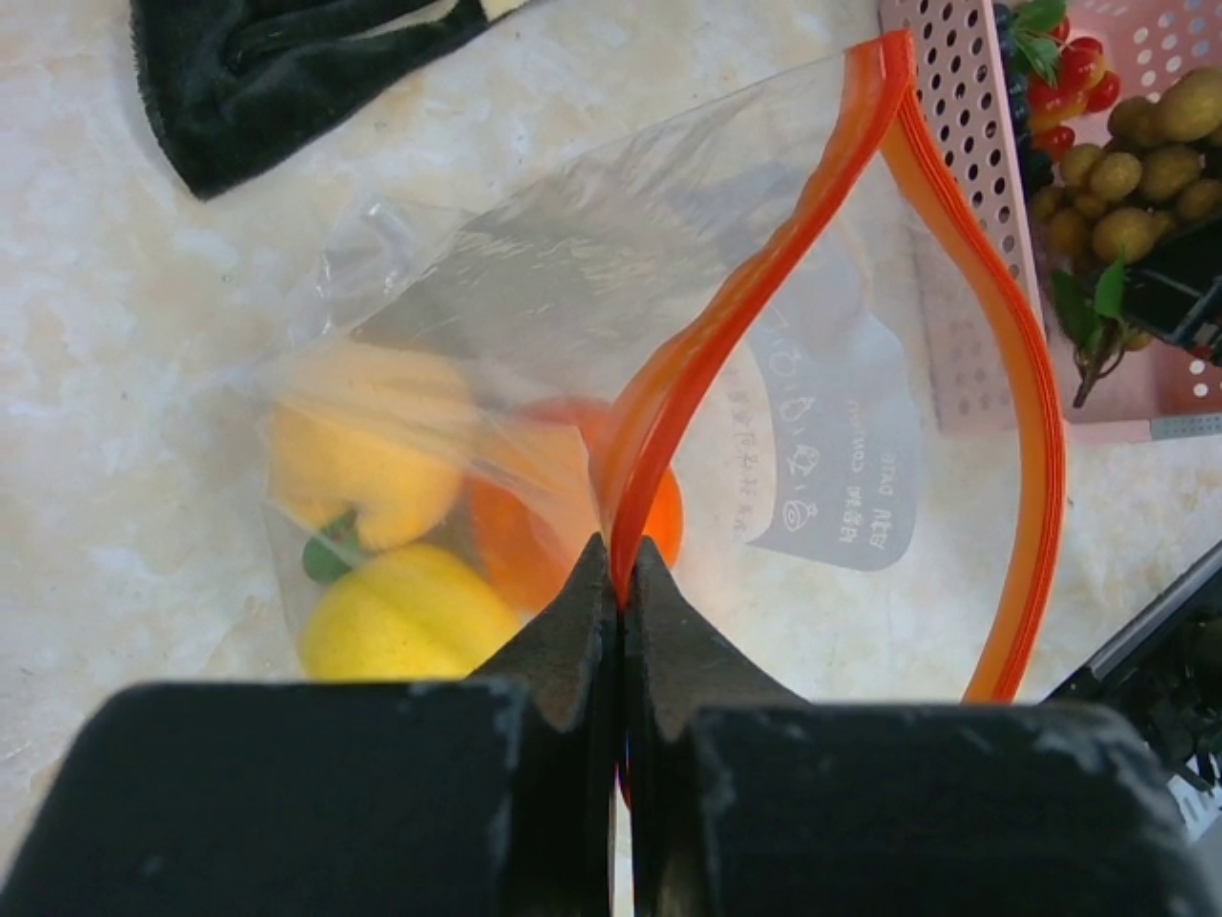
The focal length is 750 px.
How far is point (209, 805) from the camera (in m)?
0.031
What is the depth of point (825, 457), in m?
0.409
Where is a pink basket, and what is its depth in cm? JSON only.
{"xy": [1165, 392], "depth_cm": 48.7}
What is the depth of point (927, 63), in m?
0.408
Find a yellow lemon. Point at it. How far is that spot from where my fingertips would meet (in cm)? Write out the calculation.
Where the fingertips would meet: pixel (625, 556), depth ~ 14.9 cm
Yellow lemon: pixel (409, 616), depth ~ 28.0 cm
Ahead = object depth - fingertip depth = 28.0 - 14.9 = 13.1 cm
Right of the fingertips ~ -8.0 cm
Down from the fingertips ~ 4.0 cm
Total distance = sqrt(ahead**2 + right**2 + down**2) = sqrt(13.1**2 + (-8.0)**2 + 4.0**2) = 15.9 cm
